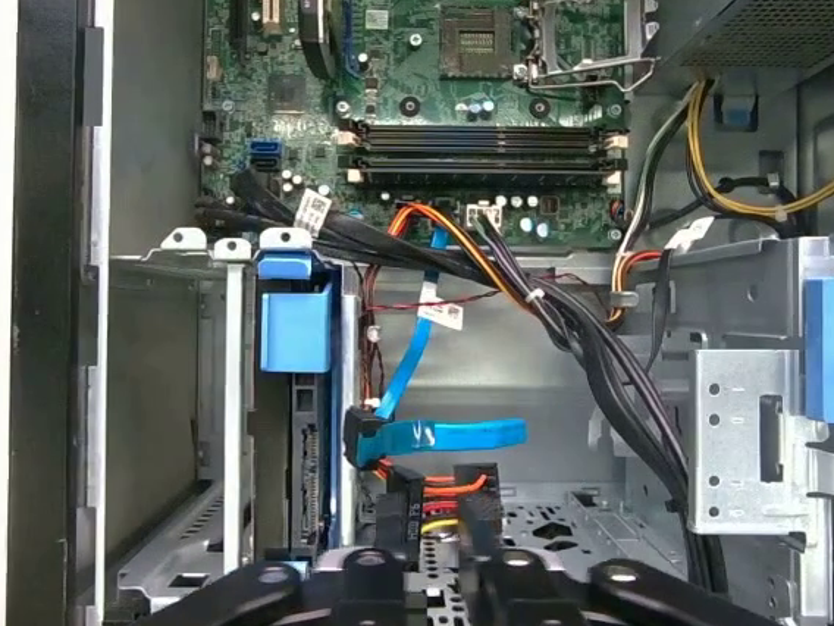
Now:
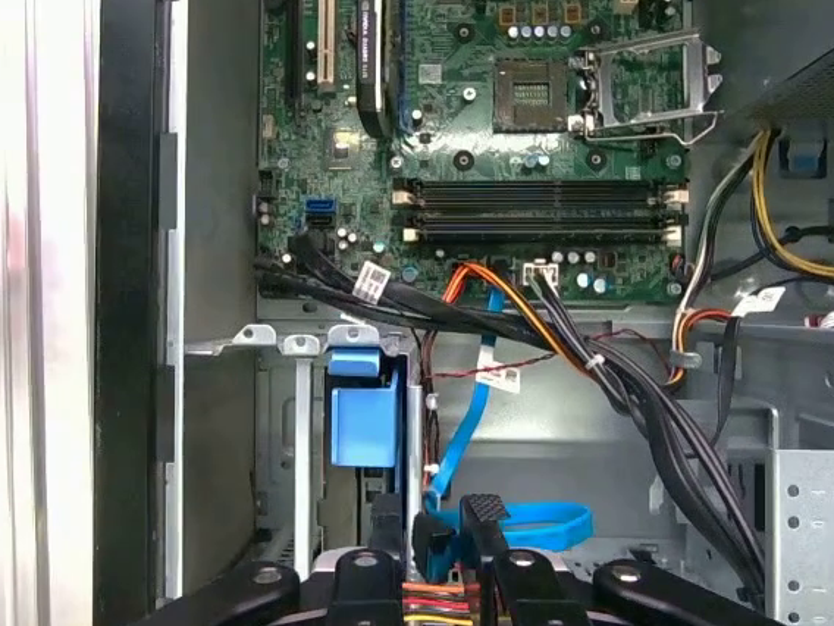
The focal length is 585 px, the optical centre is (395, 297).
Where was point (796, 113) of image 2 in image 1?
[727, 60]
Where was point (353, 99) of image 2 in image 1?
[298, 42]
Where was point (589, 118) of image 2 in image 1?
[533, 66]
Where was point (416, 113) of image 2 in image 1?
[362, 57]
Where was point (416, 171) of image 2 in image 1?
[362, 115]
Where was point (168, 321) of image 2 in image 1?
[92, 220]
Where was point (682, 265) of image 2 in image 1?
[621, 210]
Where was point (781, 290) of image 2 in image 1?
[710, 219]
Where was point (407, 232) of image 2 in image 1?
[351, 173]
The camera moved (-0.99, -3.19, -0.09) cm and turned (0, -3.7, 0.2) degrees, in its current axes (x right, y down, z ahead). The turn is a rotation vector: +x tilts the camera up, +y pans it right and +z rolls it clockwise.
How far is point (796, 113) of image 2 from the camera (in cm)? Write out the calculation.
Same point in image 1: (727, 60)
Lens distortion: small
With the camera's turn undone = (727, 60) rotated by (0, 3.7, -0.2) degrees = (778, 49)
Disparity in y = 49 - 113 = -64 px
Pixels from centre = 49 - 297 = -248 px
Depth = (focal length * move down - pixels from centre * move ahead) / disparity = (585 * (-3.19) - (-248) * (-0.09)) / (-64) = (-1866.15 - 22.32) / (-64) = -1888.47 / (-64) = 29.5 cm
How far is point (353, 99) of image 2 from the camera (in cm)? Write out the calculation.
Same point in image 1: (298, 42)
Lens distortion: small
With the camera's turn undone = (298, 42) rotated by (0, 3.7, -0.2) degrees = (336, 44)
Disparity in y = 44 - 99 = -55 px
Pixels from centre = 44 - 297 = -253 px
Depth = (focal length * move down - pixels from centre * move ahead) / disparity = (585 * (-3.19) - (-253) * (-0.09)) / (-55) = (-1866.15 - 22.77) / (-55) = -1888.92 / (-55) = 34.3 cm
